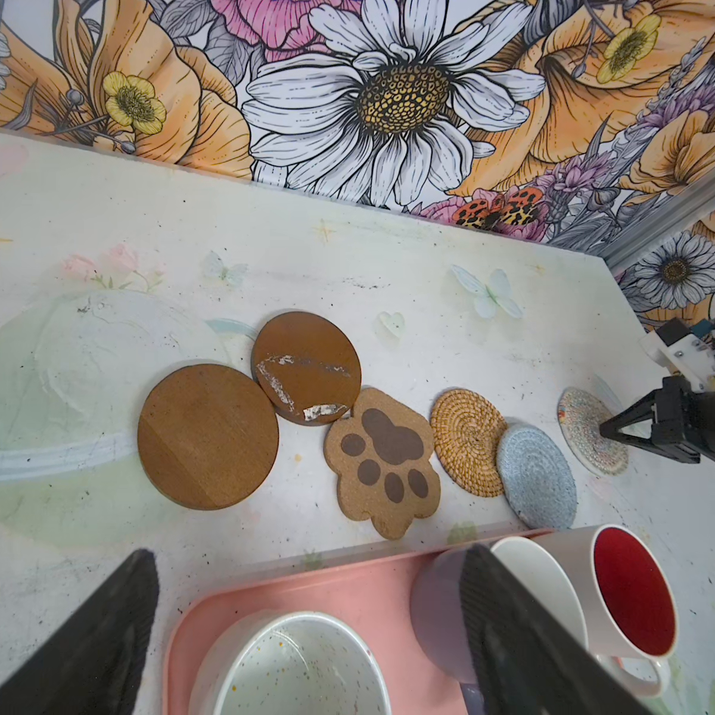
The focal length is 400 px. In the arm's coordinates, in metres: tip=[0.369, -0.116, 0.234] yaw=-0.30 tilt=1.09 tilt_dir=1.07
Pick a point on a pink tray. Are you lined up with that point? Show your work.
Pink tray: at (360, 591)
Going straight down, the gripper lands at: (191, 611)
Gap right in the picture ≈ 0.126 m
Gap up in the picture ≈ 0.013 m
Picture right, in the arm's axes = (cos(yaw), sin(yaw)) = (cos(-0.30), sin(-0.30)) = (0.955, -0.296)
Picture up, in the arm's axes = (-sin(yaw), cos(yaw)) = (0.296, 0.955)
Move = gap right × picture right + gap up × picture up = 0.126 × (0.955, -0.296) + 0.013 × (0.296, 0.955) = (0.124, -0.025) m
New position = tip + move = (0.369, -0.116) + (0.124, -0.025) = (0.493, -0.141) m
Distance to move = √(0.124² + (-0.025)²) = 0.126 m
Lined up (within 0.02 m)? 0.126 ≥ 0.02, so no
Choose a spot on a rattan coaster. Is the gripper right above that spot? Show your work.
Rattan coaster: at (467, 423)
Going straight down, the gripper lands at: (191, 611)
Gap right in the picture ≈ 0.264 m
Gap up in the picture ≈ 0.161 m
Picture right, in the arm's axes = (cos(yaw), sin(yaw)) = (cos(-0.30), sin(-0.30)) = (0.955, -0.296)
Picture up, in the arm's axes = (-sin(yaw), cos(yaw)) = (0.296, 0.955)
Move = gap right × picture right + gap up × picture up = 0.264 × (0.955, -0.296) + 0.161 × (0.296, 0.955) = (0.300, 0.076) m
New position = tip + move = (0.369, -0.116) + (0.300, 0.076) = (0.669, -0.040) m
Distance to move = √(0.300² + 0.076²) = 0.309 m
Lined up (within 0.02 m)? 0.309 ≥ 0.02, so no
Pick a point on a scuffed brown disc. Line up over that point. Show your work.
Scuffed brown disc: at (209, 425)
Going straight down, the gripper lands at: (191, 611)
Gap right in the picture ≈ -0.005 m, ignoring height (the point only appears right of the landing spot because of the viewpoint)
Gap up in the picture ≈ 0.117 m
Picture right, in the arm's axes = (cos(yaw), sin(yaw)) = (cos(-0.30), sin(-0.30)) = (0.955, -0.296)
Picture up, in the arm's axes = (-sin(yaw), cos(yaw)) = (0.296, 0.955)
Move = gap right × picture right + gap up × picture up = -0.005 × (0.955, -0.296) + 0.117 × (0.296, 0.955) = (0.030, 0.113) m
New position = tip + move = (0.369, -0.116) + (0.030, 0.113) = (0.399, -0.003) m
Distance to move = √(0.030² + 0.113²) = 0.117 m
Lined up to begin with (within 0.02 m)? 0.117 ≥ 0.02, so no
